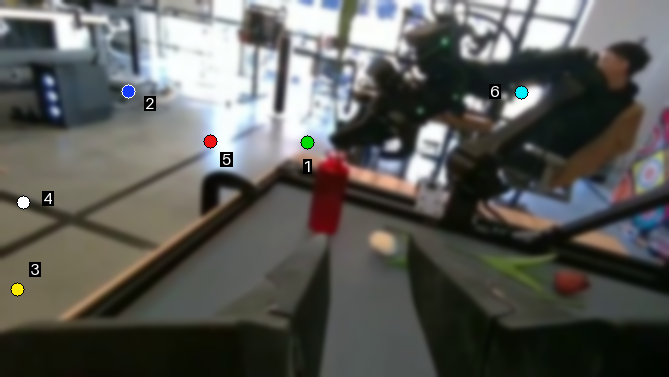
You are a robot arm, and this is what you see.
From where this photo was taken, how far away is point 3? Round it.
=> Around 4 feet.
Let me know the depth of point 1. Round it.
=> Around 11 feet.
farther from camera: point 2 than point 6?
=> Yes.
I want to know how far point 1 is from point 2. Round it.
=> Around 7 feet.
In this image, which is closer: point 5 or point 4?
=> Point 4.
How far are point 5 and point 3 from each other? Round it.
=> Around 6 feet.
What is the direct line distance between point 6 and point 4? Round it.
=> Around 8 feet.
